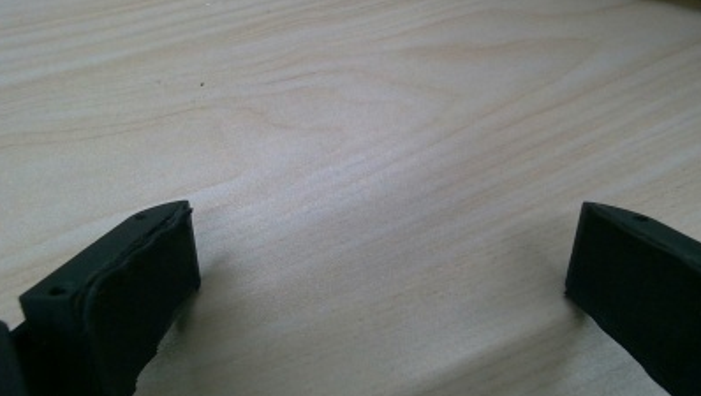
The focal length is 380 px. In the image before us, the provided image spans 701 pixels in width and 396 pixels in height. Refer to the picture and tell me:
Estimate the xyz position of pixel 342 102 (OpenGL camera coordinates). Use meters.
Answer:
(-0.003, 0.031, -0.123)

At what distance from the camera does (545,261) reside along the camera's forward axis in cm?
10.1

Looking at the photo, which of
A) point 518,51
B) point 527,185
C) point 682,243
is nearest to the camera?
point 682,243

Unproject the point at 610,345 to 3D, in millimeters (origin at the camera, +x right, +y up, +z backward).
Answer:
(62, -36, -92)

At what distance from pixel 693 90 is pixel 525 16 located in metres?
0.059

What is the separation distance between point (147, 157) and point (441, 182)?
88 mm

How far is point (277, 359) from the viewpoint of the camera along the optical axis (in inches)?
3.55

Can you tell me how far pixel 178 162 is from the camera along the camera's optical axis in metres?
0.113

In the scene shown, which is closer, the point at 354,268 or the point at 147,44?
the point at 354,268

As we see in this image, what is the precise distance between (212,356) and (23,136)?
0.304ft

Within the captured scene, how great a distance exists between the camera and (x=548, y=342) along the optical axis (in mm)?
92

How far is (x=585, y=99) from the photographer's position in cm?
12.3

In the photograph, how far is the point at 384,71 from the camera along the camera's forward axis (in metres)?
0.128

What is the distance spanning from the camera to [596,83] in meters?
0.126

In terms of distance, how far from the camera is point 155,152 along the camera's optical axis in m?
0.114

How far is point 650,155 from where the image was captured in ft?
0.376

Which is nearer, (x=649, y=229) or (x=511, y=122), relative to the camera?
(x=649, y=229)

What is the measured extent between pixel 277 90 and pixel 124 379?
0.091 meters

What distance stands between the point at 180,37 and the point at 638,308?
0.152 metres

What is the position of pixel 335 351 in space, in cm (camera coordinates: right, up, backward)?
(-0.4, -3.7, -9.1)

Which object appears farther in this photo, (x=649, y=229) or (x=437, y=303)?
(x=437, y=303)

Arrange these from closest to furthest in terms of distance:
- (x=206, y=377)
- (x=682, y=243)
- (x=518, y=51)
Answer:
(x=682, y=243), (x=206, y=377), (x=518, y=51)

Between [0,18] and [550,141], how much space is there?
0.197 metres
